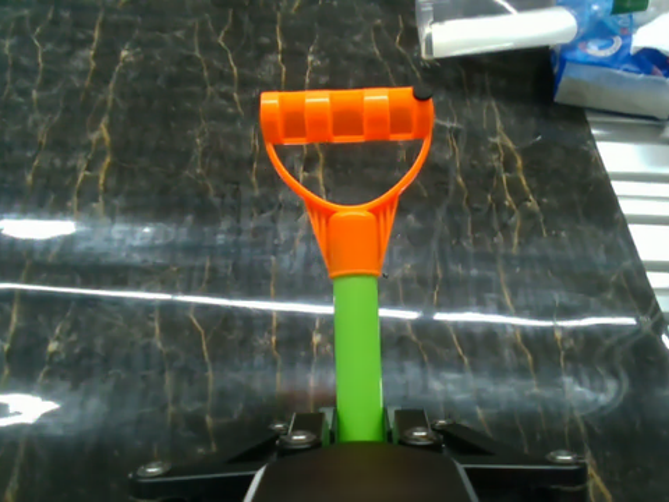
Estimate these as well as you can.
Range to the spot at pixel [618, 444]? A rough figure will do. approximately 34 cm
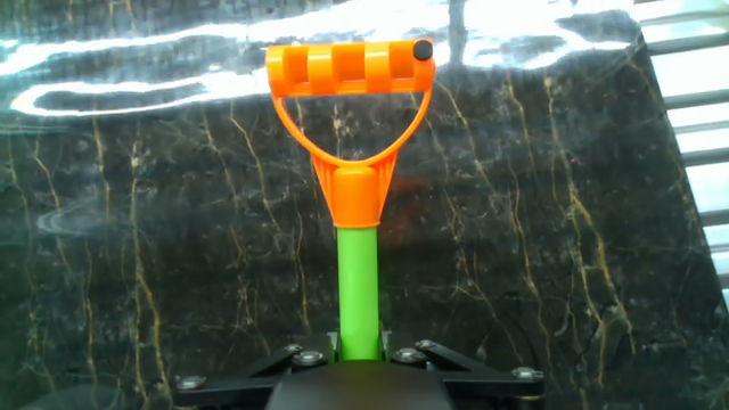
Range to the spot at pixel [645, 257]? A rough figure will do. approximately 33 cm
